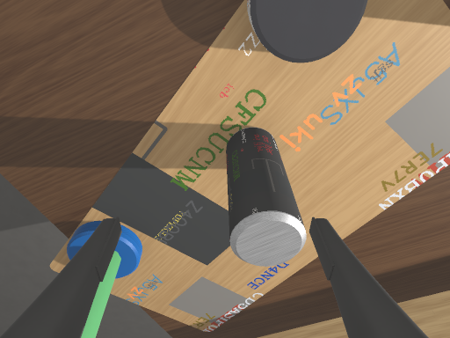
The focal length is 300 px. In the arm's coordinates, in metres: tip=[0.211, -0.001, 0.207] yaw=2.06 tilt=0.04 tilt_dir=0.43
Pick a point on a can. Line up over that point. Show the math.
Can: pixel (261, 201)
Going straight down, the gripper lands at: (217, 84)
Error right in the image: about 0.030 m
Error up in the image: about -0.042 m
Image right, in the arm's axes = (cos(yaw), sin(yaw)) = (cos(2.06), sin(2.06)) = (-0.470, 0.883)
Image up, in the arm's axes = (-sin(yaw), cos(yaw)) = (-0.883, -0.470)
Move = error right * image right + error up * image up = 0.030 * (-0.470, 0.883) + (-0.042) * (-0.883, -0.470) = (0.023, 0.046) m
Target = tip + move = (0.211, -0.001) + (0.023, 0.046) = (0.234, 0.045) m
Length of the move = sqrt(0.023^2 + 0.046^2) = 0.051 m
Already lined up (within 0.02 m)? 0.051 >= 0.02, so no
